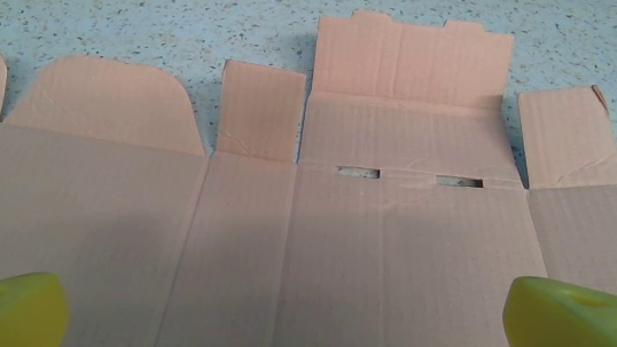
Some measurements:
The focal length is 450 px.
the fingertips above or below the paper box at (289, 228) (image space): below
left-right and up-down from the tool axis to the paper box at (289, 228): right by 0.2 centimeters; down by 4.6 centimeters
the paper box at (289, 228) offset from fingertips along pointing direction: 8.1 centimeters
